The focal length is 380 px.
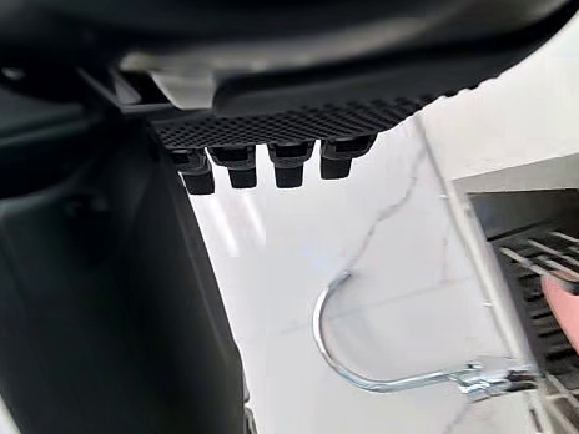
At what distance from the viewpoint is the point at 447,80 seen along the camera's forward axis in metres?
0.06

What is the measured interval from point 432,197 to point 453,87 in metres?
0.65

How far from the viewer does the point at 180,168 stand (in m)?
0.11

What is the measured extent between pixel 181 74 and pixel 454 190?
0.64m

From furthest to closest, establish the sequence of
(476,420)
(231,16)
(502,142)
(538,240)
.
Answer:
1. (476,420)
2. (538,240)
3. (502,142)
4. (231,16)

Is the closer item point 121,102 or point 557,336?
point 121,102

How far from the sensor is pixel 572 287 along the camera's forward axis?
1.147ft

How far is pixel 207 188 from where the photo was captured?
13.3 cm

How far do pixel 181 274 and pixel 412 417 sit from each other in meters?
0.76

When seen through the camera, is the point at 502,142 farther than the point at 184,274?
Yes

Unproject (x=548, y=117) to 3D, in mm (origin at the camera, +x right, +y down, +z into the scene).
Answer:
(189, -72, 288)

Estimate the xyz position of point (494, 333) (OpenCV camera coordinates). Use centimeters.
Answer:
(35.4, 20.2, 65.3)

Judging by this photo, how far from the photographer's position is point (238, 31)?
51mm

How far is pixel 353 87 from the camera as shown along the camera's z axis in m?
0.06

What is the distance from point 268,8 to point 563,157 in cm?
30.0

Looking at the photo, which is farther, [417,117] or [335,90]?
[417,117]

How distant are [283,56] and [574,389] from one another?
0.61 m

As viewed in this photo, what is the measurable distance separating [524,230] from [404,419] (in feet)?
1.35

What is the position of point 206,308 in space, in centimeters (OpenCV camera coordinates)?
(-1.4, 1.6, 6.4)

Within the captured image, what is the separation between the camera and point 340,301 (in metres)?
0.70

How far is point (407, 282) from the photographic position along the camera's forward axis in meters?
0.68

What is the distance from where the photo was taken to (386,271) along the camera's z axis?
2.258 feet

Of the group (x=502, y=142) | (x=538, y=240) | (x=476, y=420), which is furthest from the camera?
(x=476, y=420)
